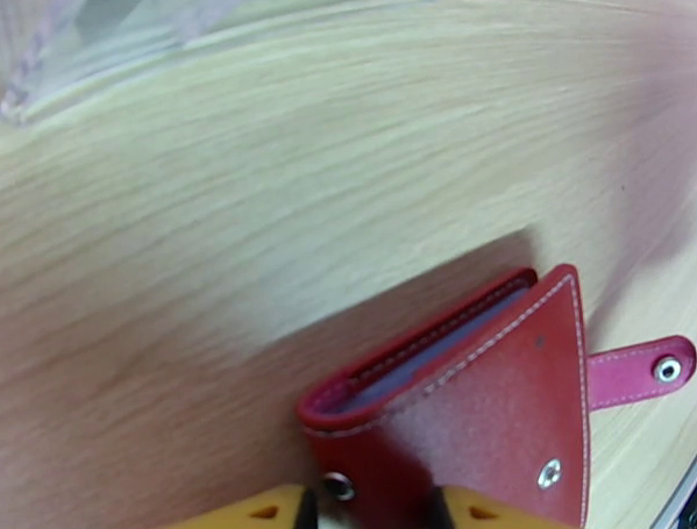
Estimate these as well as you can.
### How far off is the surface at 104,423 from whoever took this picture? [mm] Tell me briefly.
Looks like 73 mm.

### Tell me by how much the surface at 477,29 is farther from the camera than the surface at 229,192. [mm] Tell me briefly.
26 mm farther.

### Which one is more in the foreground, the surface at 617,121 or the surface at 73,399? Tell me briefly.
That's the surface at 73,399.

### Does the gap between the lens and the surface at 40,107 exceed 40 mm?
Yes

### What is the distance between the camera and the surface at 71,148? [mm] Tell me briefly.
About 67 mm from the camera.

### Judging from the image, how far is the surface at 104,423 from the surface at 477,29? [mm] Tell me briefly.
119 mm or so.

